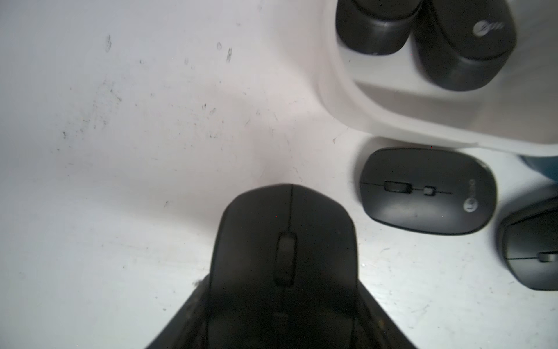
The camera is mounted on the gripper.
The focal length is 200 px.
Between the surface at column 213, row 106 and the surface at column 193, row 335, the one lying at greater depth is the surface at column 213, row 106.
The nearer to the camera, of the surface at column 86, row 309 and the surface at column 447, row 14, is the surface at column 447, row 14.
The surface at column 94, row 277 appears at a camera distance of 156 millimetres.
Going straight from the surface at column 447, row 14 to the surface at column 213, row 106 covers 178 millimetres.
